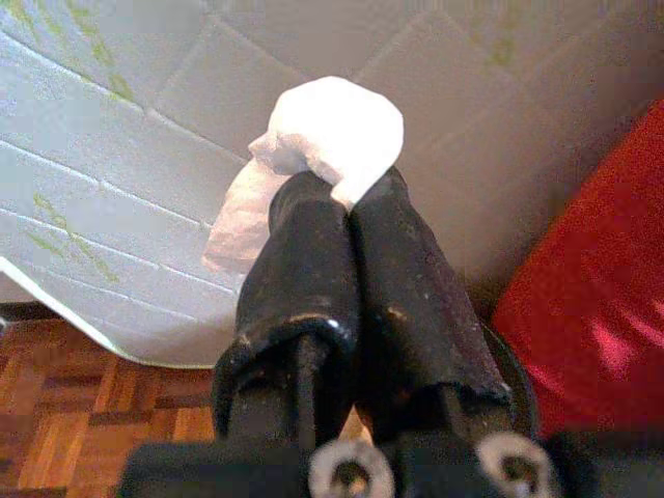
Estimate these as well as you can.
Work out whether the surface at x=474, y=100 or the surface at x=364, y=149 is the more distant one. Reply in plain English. The surface at x=474, y=100 is deeper.
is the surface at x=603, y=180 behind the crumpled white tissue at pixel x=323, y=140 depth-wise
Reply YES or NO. YES
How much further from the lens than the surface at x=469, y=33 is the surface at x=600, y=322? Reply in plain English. Depth difference is 9.4cm.
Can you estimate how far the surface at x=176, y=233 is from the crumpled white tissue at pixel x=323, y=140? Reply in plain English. Around 43.4cm, point to point.
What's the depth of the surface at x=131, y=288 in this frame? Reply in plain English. 57.0cm or so.
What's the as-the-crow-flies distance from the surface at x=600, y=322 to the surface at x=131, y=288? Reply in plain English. roughly 55.6cm
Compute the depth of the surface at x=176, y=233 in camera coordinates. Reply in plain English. It's 47.3cm away.
